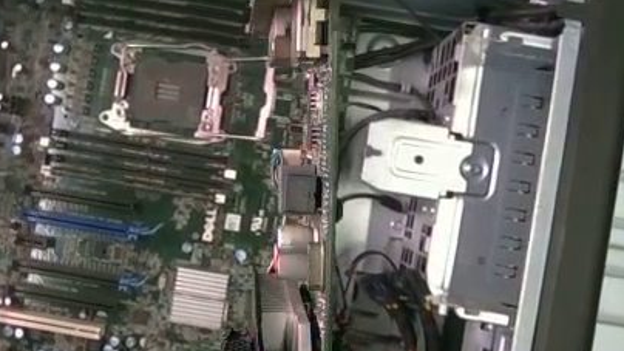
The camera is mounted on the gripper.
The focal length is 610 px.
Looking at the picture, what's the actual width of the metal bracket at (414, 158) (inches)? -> 1.9
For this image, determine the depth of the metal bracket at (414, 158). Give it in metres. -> 0.404
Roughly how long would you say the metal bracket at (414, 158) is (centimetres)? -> 8.6
